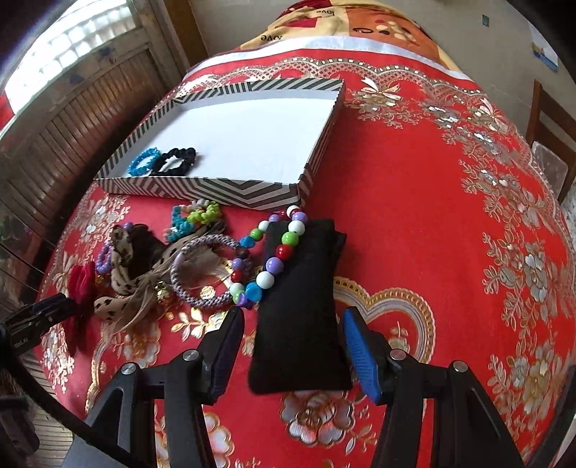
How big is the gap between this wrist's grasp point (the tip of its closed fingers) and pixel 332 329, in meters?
0.028

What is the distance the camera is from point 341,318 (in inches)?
5.28

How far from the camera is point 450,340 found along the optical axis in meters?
0.113

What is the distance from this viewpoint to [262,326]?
11.2 centimetres

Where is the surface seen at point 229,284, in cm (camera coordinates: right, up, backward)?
(-4.4, -2.1, -15.6)

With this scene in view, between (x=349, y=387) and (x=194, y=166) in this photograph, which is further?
(x=194, y=166)

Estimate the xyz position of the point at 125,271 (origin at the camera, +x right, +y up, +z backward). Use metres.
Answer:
(-0.126, -0.012, -0.136)

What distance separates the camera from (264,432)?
10.7 centimetres

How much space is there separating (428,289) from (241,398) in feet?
0.475

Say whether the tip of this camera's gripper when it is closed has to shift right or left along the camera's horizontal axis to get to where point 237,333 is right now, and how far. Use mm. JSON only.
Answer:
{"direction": "left", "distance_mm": 26}

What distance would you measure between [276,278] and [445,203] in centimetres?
16.3

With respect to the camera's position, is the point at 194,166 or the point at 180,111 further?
the point at 180,111

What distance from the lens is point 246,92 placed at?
0.933 ft

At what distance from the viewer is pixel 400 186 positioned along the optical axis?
0.175 metres

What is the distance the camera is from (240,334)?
0.103 meters

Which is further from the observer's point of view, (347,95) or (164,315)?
(347,95)

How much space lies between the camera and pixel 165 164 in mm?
248

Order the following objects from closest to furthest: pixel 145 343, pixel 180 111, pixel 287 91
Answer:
pixel 145 343 < pixel 287 91 < pixel 180 111

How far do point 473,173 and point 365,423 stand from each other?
26.1 cm

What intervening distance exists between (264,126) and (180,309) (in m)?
0.229

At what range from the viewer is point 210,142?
0.820 ft

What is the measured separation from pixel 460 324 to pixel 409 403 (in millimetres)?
107

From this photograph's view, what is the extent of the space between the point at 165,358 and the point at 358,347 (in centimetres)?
13.9

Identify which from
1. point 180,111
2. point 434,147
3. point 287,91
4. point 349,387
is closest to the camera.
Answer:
point 349,387

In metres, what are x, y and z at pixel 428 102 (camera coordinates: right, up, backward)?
(0.229, 0.253, -0.248)

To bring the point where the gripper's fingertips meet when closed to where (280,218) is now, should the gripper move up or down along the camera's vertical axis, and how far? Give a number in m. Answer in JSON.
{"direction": "up", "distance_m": 0.063}

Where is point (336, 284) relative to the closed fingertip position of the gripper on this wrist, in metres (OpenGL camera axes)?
(0.030, 0.017, -0.016)
